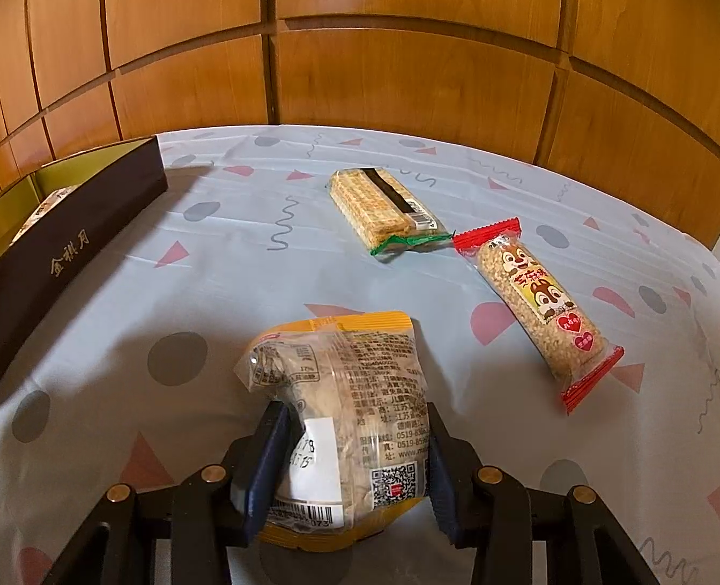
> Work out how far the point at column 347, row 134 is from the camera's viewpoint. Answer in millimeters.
380
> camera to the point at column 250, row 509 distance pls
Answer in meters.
0.063
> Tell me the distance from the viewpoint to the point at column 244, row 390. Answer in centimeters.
12.6
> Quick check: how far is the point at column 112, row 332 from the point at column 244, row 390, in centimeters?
9.1
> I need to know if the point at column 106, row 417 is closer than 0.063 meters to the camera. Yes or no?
No
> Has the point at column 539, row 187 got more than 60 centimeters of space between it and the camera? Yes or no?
No
